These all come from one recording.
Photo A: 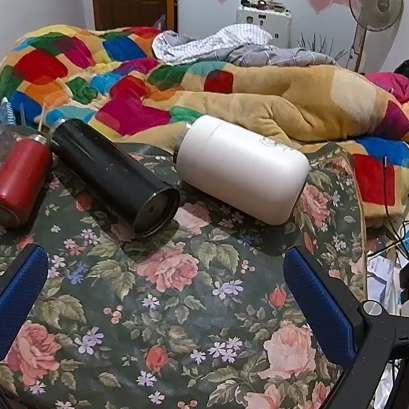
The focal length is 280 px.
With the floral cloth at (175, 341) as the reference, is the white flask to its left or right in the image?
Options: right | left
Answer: right
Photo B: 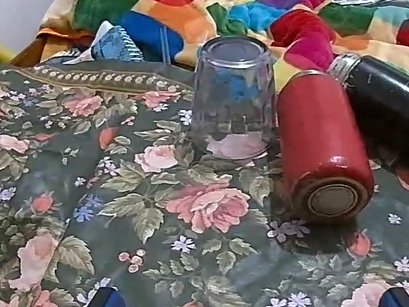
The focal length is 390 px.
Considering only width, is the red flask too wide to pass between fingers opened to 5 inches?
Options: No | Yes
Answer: No
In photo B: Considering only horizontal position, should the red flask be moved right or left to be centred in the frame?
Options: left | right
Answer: left
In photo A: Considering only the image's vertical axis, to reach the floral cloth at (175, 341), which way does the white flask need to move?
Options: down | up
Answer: down
